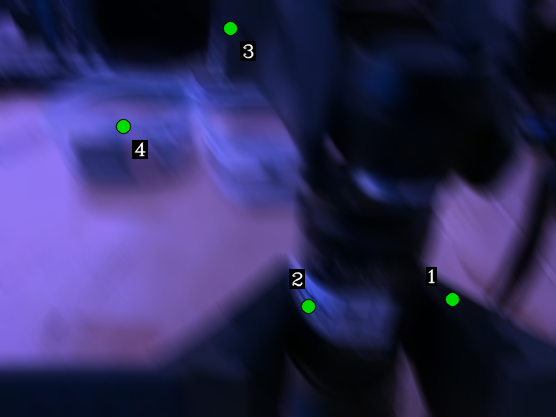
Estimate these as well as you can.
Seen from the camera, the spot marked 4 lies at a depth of 272 millimetres.
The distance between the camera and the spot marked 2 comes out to 80 millimetres.
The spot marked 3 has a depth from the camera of 116 millimetres.
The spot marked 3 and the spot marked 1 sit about 95 millimetres from each other.
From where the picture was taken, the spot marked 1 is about 79 millimetres away.
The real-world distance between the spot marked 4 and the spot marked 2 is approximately 234 millimetres.
